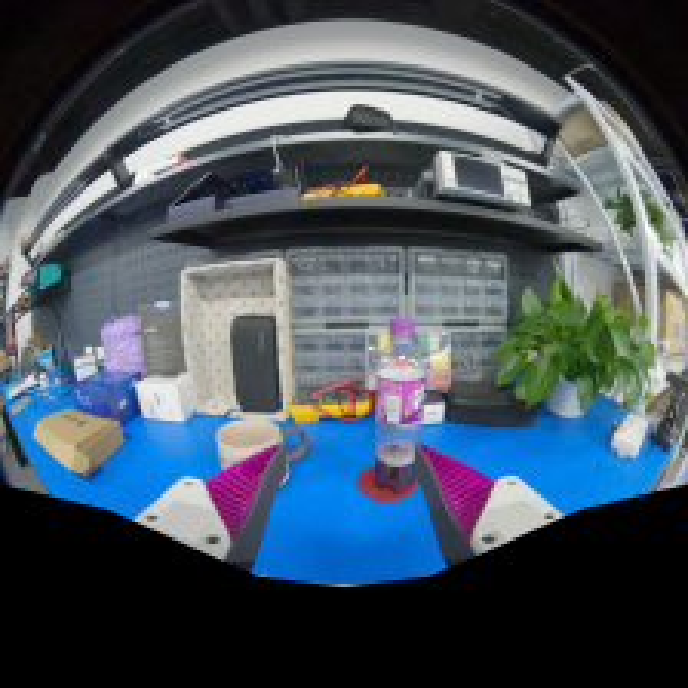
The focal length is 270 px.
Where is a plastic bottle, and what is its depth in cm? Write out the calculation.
Position in the image: (400, 385)
Edge pixels: (376, 405), (422, 405)
Span in pixels = 422 − 376 = 46 px
Actual span ≈ 5.5 cm
Distance from the camera = focal length × actual span / span in pixels = 270 × 5.5 / 46 = 32.3 cm
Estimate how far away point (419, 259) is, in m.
0.59
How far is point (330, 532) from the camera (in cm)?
26.2
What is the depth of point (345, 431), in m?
0.52
